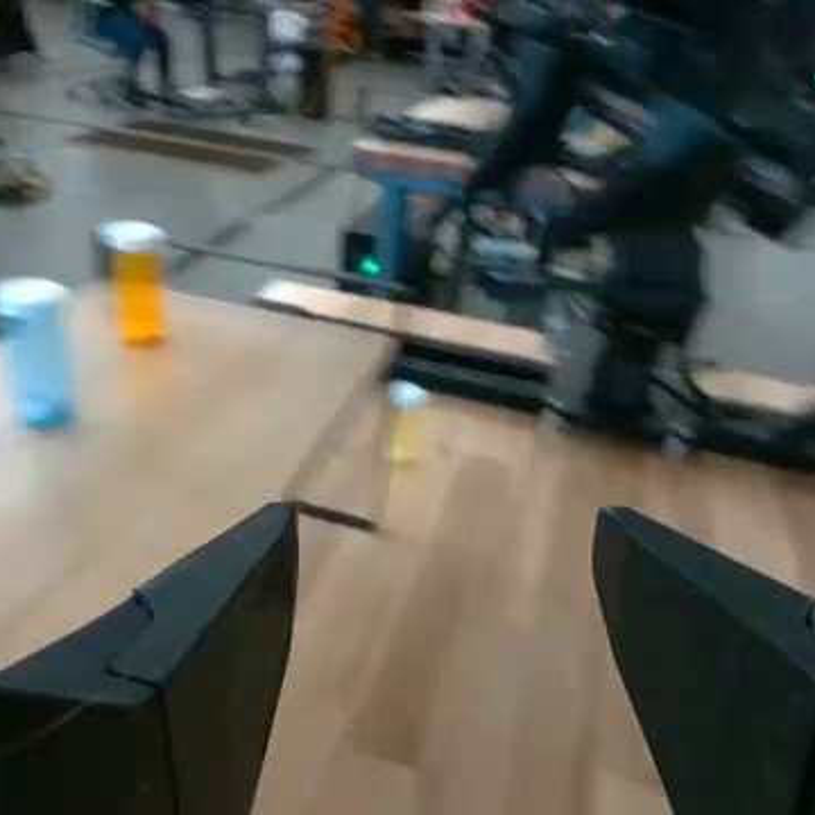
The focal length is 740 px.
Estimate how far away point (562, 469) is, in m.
0.593
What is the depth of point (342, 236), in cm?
216.2
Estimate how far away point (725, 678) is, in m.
0.073
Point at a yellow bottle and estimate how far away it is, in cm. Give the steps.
Pixel: (130, 238)
Opposite edges: (132, 222), (132, 342)
Size in the image = 342 - 222 = 120 px
Actual size ≈ 6.4 cm
Distance = focal length × actual size / size in the image = 740 × 6.4 / 120 = 39.5 cm
